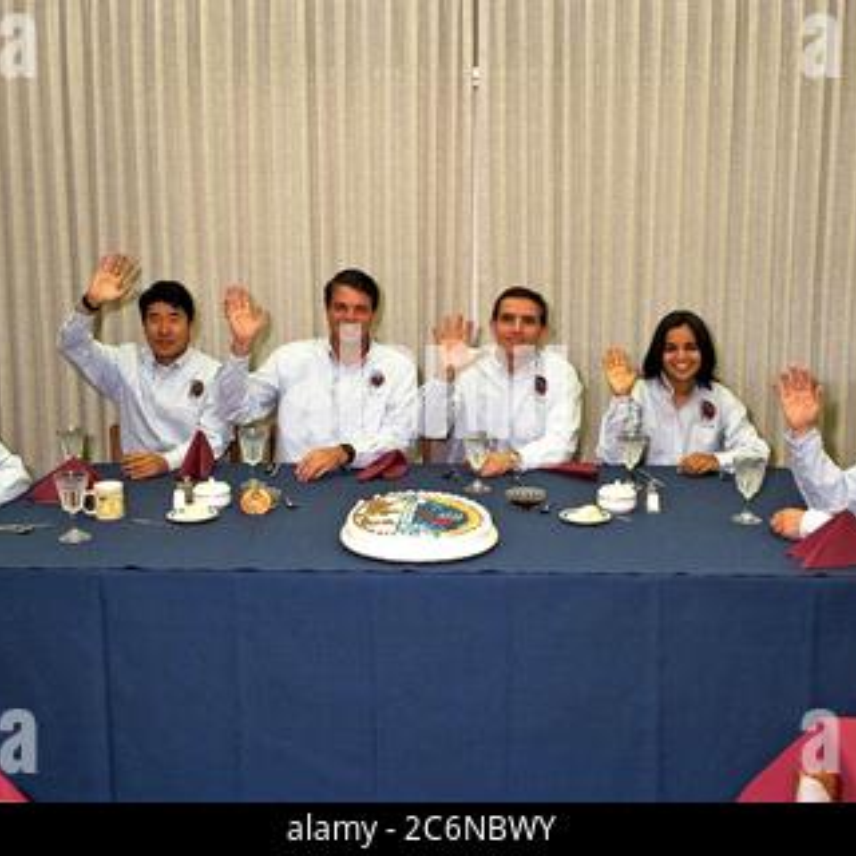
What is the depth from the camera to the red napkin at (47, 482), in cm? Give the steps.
Edge pixels: (31, 501), (94, 465)
Actual size across the line of sight ≈ 18.0 cm
Size in pixels = √((94 - 31)² + (501 - 465)²) = 73 px
Focal length ≈ 1120 px
Distance from the camera = focal length · actual size / size in pixels = 1120 · 18.0 / 73 = 276.2 cm
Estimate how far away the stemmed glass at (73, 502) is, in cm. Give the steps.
Edge pixels: (71, 468), (76, 544)
Actual size across the line of sight ≈ 16.3 cm
Size in pixels = √((76 - 71)² + (544 - 468)²) = 76 px
Distance from the camera = focal length · actual size / size in pixels = 1120 · 16.3 / 76 = 240.2 cm
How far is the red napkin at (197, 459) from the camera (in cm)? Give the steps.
Edge pixels: (203, 432), (184, 480)
Actual size across the line of sight ≈ 13.2 cm
Size in pixels = √((203 - 184)² + (480 - 432)²) = 52 px
Distance from the camera = focal length · actual size / size in pixels = 1120 · 13.2 / 52 = 284.3 cm
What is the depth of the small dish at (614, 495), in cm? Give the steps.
Edge pixels: (595, 497), (637, 497)
Actual size across the line of sight ≈ 9.7 cm
Size in pixels = 637 - 595 = 42 px
Distance from the camera = focal length · actual size / size in pixels = 1120 · 9.7 / 42 = 258.7 cm
